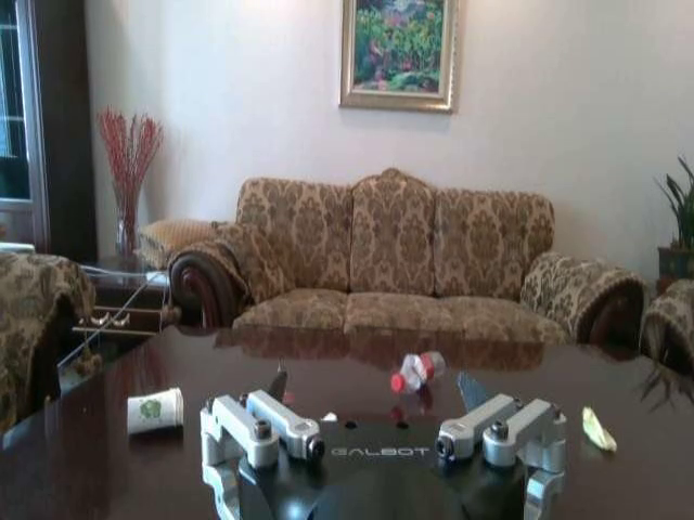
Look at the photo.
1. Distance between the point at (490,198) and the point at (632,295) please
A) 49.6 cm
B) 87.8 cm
B
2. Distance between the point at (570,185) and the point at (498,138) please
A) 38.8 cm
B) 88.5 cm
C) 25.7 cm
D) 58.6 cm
D
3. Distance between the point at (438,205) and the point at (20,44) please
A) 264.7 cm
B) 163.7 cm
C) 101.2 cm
A
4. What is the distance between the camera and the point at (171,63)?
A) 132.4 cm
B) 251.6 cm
B
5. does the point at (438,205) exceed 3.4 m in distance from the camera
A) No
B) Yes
A
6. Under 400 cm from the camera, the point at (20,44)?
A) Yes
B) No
A
